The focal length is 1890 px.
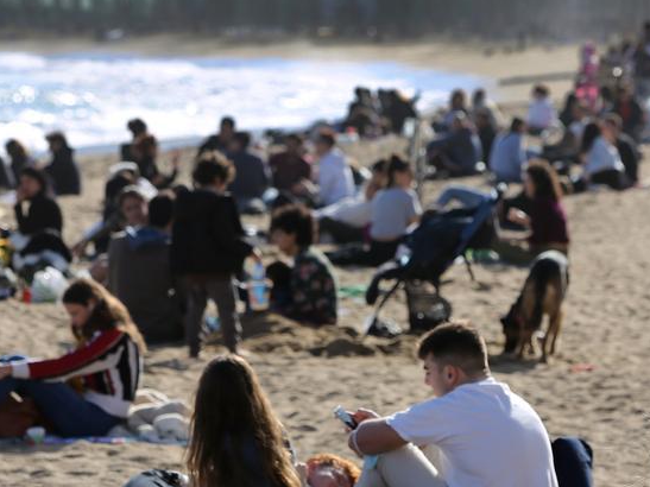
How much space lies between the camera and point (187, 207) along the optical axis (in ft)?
36.9

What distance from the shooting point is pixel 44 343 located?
12.2 meters

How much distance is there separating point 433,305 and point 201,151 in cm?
483

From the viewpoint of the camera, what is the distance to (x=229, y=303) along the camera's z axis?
11377 millimetres

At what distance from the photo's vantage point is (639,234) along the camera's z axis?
59.1 ft

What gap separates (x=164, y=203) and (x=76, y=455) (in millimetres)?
3586

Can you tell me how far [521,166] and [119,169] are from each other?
5464mm

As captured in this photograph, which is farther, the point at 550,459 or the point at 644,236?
the point at 644,236

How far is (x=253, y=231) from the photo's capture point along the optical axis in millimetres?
16294

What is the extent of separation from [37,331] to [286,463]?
21.3 feet

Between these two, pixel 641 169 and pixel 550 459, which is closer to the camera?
pixel 550 459

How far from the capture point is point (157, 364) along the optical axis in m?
11.3

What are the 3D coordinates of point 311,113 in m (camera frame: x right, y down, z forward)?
(-0.38, -3.79, 55.24)

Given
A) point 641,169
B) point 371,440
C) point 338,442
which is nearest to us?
point 371,440

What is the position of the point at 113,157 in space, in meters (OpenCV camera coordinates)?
(-3.68, -1.50, 33.18)

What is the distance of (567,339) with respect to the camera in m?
12.3

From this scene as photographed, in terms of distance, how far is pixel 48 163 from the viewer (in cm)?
2408

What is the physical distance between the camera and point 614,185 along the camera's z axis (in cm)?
2184

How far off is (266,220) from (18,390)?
9674mm

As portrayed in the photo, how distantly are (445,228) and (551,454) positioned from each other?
18.0 feet

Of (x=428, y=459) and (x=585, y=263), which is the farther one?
(x=585, y=263)

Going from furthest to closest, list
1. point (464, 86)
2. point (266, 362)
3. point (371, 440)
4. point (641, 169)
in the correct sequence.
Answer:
1. point (464, 86)
2. point (641, 169)
3. point (266, 362)
4. point (371, 440)

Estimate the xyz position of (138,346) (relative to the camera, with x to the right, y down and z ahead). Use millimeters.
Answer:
(-878, 485, 8957)
